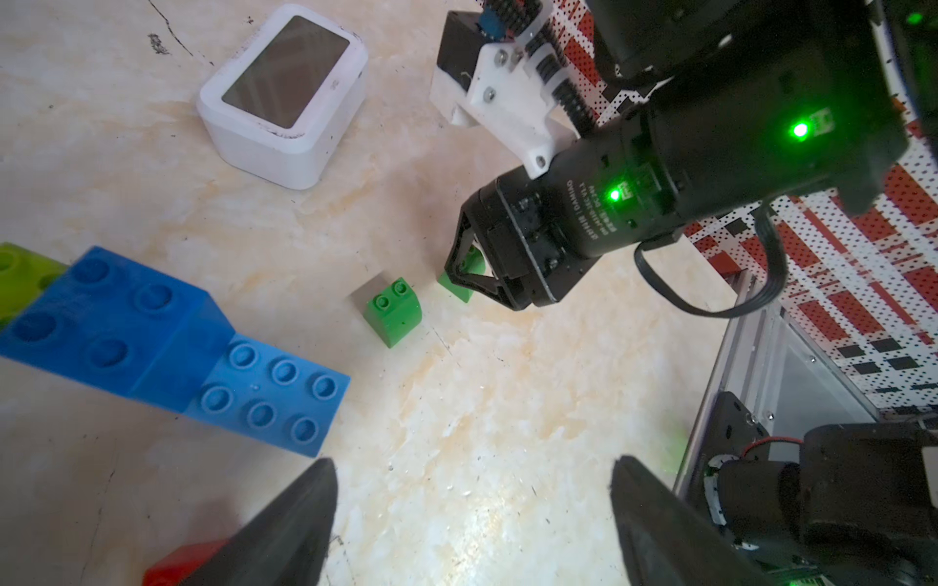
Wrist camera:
Measuring each object's horizontal distance from the right edge of the image, which is farther, the blue brick @ (118, 328) or the green brick @ (392, 314)?
a) the green brick b) the blue brick
b)
Trimming a strip off just one side edge, which side, left or right, would you crop to cut out the green brick @ (392, 314) but keep the blue brick @ (118, 328)?
a) left b) right
b)
Advising a photographer using on-camera flash on two matching objects: which risks being underexposed, the green brick @ (392, 314) or the blue brick @ (118, 328)?
a) the green brick b) the blue brick
a)
